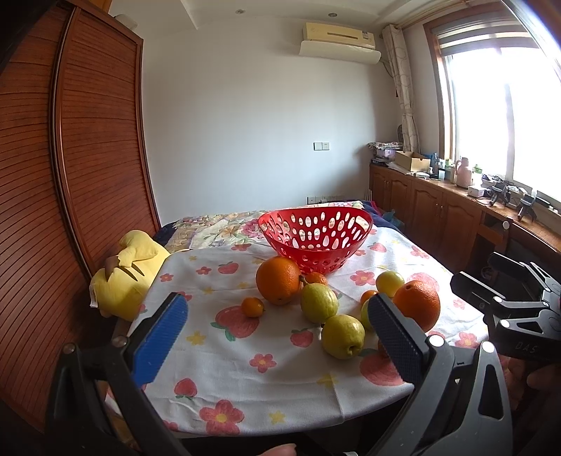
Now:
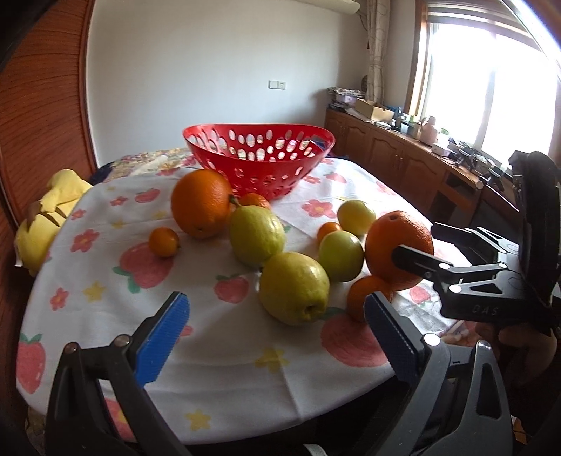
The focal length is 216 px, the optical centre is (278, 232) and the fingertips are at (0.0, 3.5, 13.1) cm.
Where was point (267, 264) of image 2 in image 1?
[326, 322]
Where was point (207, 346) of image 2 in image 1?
[285, 373]
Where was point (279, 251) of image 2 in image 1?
[334, 313]
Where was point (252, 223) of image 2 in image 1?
[317, 297]
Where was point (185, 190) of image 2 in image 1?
[269, 273]
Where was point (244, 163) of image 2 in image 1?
[308, 252]
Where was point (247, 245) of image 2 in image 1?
[313, 310]
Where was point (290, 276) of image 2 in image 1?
[340, 329]
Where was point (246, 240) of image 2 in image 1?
[313, 308]
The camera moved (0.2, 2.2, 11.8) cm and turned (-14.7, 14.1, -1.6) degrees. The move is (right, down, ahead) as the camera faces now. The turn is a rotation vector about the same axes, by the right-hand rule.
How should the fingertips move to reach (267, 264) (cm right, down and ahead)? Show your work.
Same point in image 1: (326, 322)
Lens distortion: small
Corrected for the turn = (326, 322) rotated by (14.7, -14.1, 1.6) degrees = (269, 261)
Disparity in y = 261 - 264 = -3 px, too small to triangulate
Depth by eye ≈ 17.0 cm
Right of the camera = (x - centre x) * depth / focal length = (267 - 278) * 17.0 / 216 = -0.9 cm
Down from the camera = (y - centre y) * depth / focal length = (264 - 232) * 17.0 / 216 = 2.5 cm
From the fingertips = (right, down, depth) - fingertips = (-0.9, 2.5, 17.0) - (0.0, 3.5, 13.1) = (-0.9, -1.0, 3.9) cm
Would the fingertips close on that exact spot? no
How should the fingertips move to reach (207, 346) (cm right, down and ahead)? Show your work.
Same point in image 1: (285, 373)
Lens distortion: too large to triangulate
Depth by eye ≈ 15.9 cm
Right of the camera ≈ -6.1 cm
Down from the camera ≈ 9.8 cm
From the fingertips = (right, down, depth) - fingertips = (-6.1, 9.8, 15.9) - (0.0, 3.5, 13.1) = (-6.1, 6.3, 2.8) cm
Would the fingertips close on that exact spot? no
